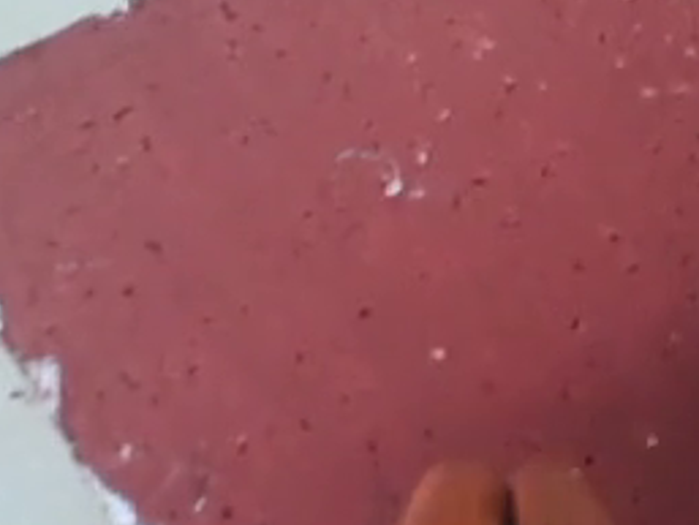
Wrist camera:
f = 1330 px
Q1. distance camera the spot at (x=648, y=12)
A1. 8.2 inches.

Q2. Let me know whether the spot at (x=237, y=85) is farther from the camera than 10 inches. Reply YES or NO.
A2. NO.

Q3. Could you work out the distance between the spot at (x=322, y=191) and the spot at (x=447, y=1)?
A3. 1.5 inches.

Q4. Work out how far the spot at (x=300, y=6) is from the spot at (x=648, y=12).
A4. 2.2 inches.

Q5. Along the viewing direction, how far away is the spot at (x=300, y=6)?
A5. 8.2 inches.

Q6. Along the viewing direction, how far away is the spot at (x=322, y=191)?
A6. 7.8 inches.

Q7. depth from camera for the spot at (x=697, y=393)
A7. 7.5 inches.

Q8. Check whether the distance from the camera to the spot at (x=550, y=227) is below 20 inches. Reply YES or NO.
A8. YES.

